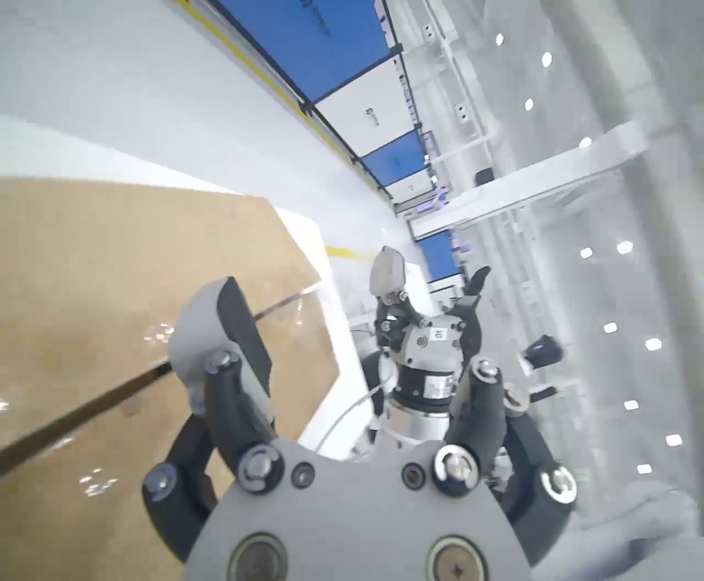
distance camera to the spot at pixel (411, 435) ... 246 mm
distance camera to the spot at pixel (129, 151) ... 948 mm
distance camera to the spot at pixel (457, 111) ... 6606 mm
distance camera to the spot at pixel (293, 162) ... 2235 mm
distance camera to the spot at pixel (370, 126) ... 3363 mm
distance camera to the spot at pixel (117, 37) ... 994 mm
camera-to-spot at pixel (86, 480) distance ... 102 mm
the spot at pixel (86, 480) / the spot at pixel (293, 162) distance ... 2482 mm
